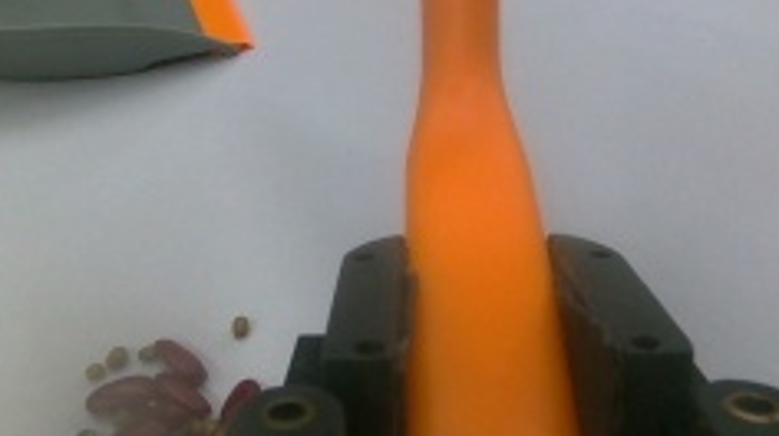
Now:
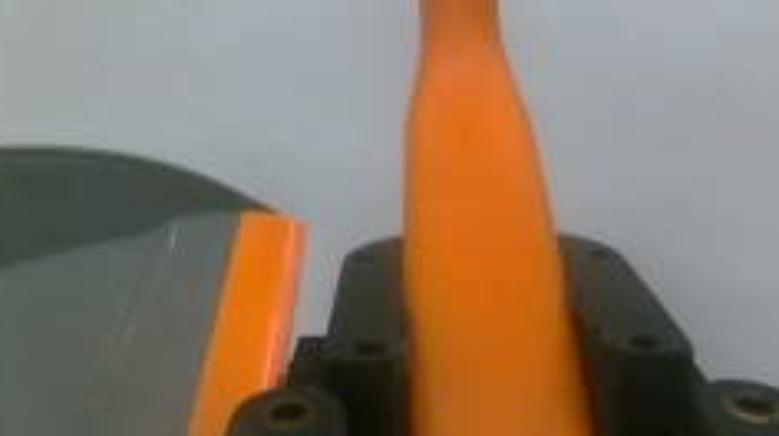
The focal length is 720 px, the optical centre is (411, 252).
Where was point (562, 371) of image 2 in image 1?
moved
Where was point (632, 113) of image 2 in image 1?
[606, 113]
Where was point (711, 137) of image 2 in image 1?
[679, 146]
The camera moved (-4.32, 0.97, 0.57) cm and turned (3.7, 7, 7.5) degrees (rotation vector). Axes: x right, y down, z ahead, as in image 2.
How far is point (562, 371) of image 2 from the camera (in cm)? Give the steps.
Match in image 1: it moved, so can't triangulate
Depth ≈ 8.6 cm
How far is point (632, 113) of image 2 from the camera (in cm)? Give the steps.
Match in image 1: (606, 113)
Lens distortion: small
Without the rotation = (606, 113) rotated by (-3.7, -7, -7.5) degrees = (497, 146)
Disparity in x = 497 - 632 = -135 px
Pixels from centre = 497 - 411 = 86 px
Depth = (focal length * move right - pixels from centre * move ahead) / disparity = (720 * (-4.32) - 86 * 0.57) / (-135) = (-3110.4 - 49.02) / (-135) = -3159.42 / (-135) = 23.4 cm
